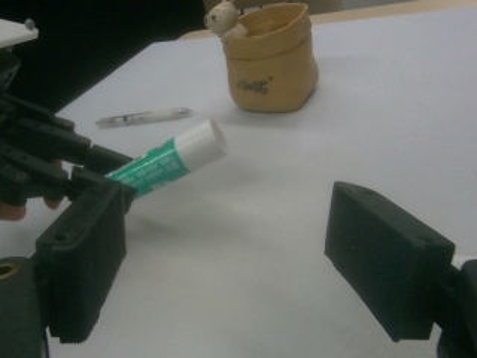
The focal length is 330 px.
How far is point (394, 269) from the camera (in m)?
0.073
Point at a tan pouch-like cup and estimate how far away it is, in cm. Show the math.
Location: (272, 66)
Edge pixels: (227, 66), (311, 53)
Apparent size = sqrt((311 - 227)^2 + (66 - 53)^2) = 85 px
Actual size ≈ 7.4 cm
Distance = focal length * actual size / apparent size = 330 * 7.4 / 85 = 28.7 cm
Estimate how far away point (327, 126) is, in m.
0.272
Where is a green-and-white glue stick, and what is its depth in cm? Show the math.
Location: (197, 146)
Edge pixels: (160, 147), (176, 178)
Apparent size = sqrt((176 - 160)^2 + (178 - 147)^2) = 35 px
Actual size ≈ 2.3 cm
Distance = focal length * actual size / apparent size = 330 * 2.3 / 35 = 21.7 cm
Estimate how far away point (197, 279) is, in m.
0.202
